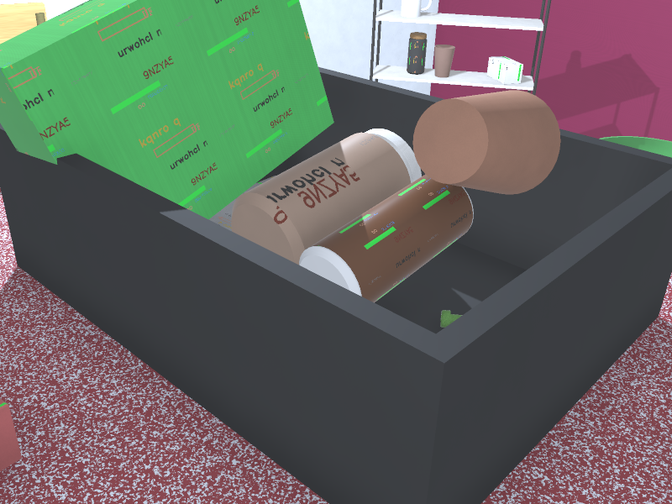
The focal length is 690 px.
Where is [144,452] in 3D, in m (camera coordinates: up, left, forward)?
(-0.110, 0.106, 0.380)

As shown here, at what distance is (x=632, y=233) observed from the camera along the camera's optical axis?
1.277 ft

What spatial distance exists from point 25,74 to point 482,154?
0.280 metres

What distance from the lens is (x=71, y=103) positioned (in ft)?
1.430

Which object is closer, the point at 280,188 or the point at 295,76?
the point at 280,188

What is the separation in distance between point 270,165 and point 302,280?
0.904 ft

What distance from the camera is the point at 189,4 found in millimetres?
481

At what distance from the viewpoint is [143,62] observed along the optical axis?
465 millimetres

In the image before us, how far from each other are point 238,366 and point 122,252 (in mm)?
110

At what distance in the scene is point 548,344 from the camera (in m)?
0.347

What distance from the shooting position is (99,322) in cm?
47.8

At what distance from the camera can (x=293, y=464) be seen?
14.33 inches

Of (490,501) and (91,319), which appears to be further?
(91,319)

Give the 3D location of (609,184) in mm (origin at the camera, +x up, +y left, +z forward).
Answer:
(48, -196, 494)

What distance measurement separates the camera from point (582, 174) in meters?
0.505

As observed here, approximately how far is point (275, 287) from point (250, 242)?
34mm

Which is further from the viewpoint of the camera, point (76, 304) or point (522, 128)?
point (76, 304)
